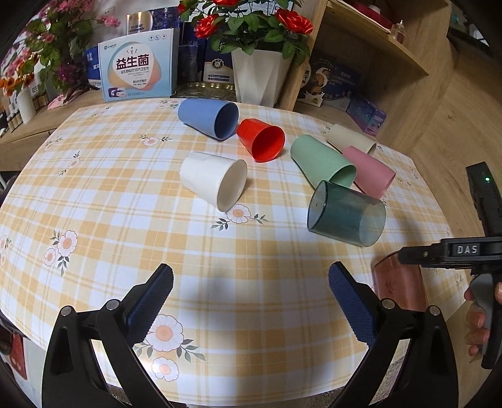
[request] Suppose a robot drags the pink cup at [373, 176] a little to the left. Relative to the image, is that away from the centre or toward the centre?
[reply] Toward the centre.
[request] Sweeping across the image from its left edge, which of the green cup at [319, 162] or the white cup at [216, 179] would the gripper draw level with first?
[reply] The white cup.
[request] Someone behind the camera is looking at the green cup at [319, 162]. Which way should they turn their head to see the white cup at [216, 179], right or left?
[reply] Left.
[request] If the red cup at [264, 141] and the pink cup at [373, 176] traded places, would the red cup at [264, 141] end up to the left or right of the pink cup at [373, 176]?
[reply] Right.
